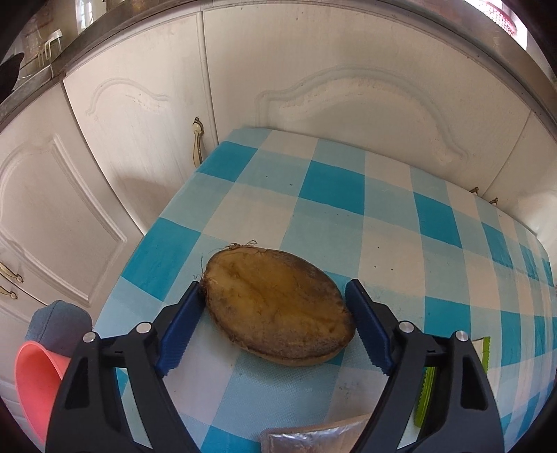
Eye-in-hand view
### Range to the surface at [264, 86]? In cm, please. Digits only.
20.1

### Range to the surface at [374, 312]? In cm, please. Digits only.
8.2

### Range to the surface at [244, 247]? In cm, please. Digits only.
12.4

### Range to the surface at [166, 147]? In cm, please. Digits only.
31.5

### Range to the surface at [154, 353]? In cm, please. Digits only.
6.0

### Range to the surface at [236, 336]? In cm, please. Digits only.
9.3

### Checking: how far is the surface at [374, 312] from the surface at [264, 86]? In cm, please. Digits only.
23.4

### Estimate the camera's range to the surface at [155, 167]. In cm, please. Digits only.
36.7

